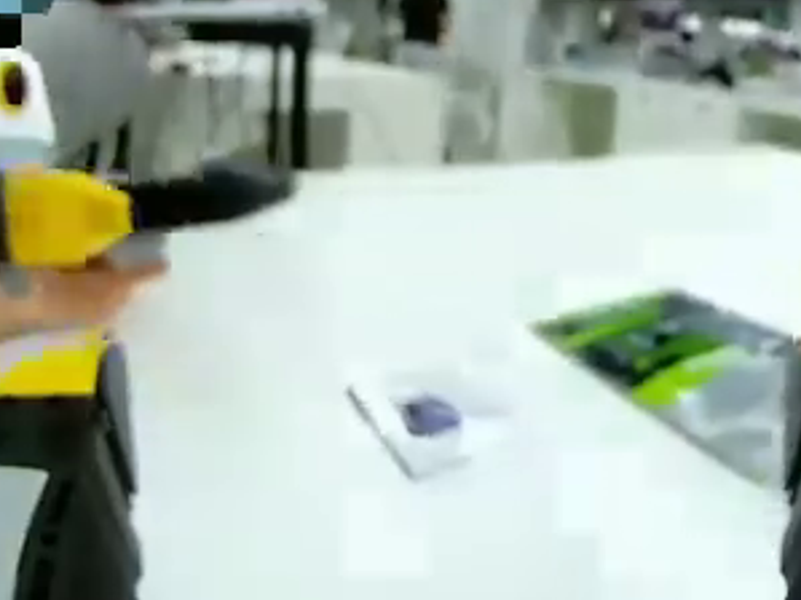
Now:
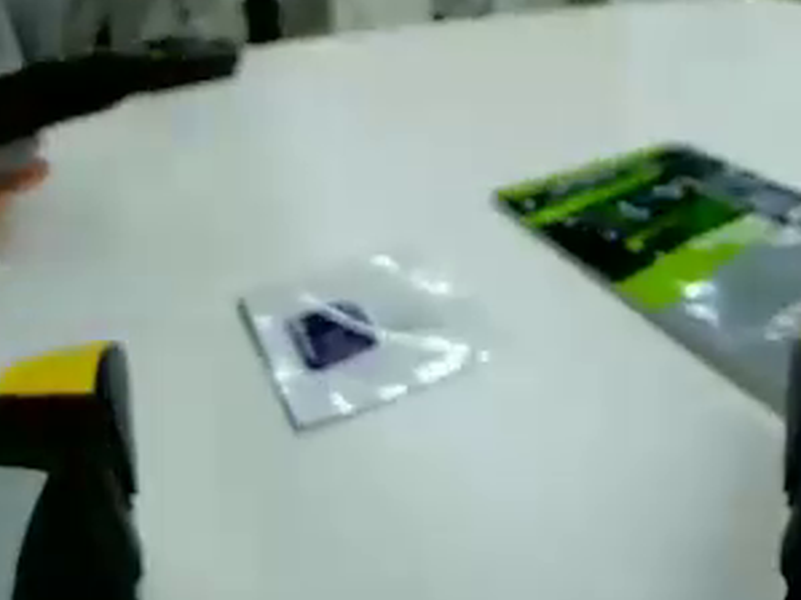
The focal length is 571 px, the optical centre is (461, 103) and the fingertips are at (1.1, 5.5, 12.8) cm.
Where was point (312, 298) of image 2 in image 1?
[397, 391]
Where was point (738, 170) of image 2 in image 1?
[724, 311]
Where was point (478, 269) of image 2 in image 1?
[521, 376]
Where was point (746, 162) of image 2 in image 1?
[731, 305]
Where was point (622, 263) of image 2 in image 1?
[633, 377]
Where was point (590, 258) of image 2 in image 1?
[608, 373]
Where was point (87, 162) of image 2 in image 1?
[181, 266]
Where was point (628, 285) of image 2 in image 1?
[636, 391]
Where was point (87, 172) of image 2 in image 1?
[184, 276]
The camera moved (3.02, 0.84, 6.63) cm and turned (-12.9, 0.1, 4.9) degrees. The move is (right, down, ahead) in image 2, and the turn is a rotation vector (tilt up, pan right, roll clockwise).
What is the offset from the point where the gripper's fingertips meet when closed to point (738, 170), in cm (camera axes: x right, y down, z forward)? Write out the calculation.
Match in image 1: (724, 311)
Lens distortion: too large to triangulate
Depth ≈ 24.9 cm
Right of the camera ≈ 13.2 cm
Down from the camera ≈ 3.2 cm
Offset = (right, down, depth) - fingertips = (13.2, 3.2, 24.9) - (1.1, 5.5, 12.8) = (12.1, -2.3, 12.1) cm
Would closing now pinch that exact spot? no
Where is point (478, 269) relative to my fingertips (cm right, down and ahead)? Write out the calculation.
Match in image 1: (521, 376)
Lens distortion: too large to triangulate
Depth ≈ 18.8 cm
Right of the camera = (x - centre x) · depth / focal length = (478 - 461) · 18.8 / 571 = 0.6 cm
Down from the camera = (y - centre y) · depth / focal length = (269 - 103) · 18.8 / 571 = 5.5 cm
Offset = (right, down, depth) - fingertips = (0.6, 5.5, 18.8) - (1.1, 5.5, 12.8) = (-0.5, 0.0, 6.0) cm
Would closing now pinch that exact spot? no
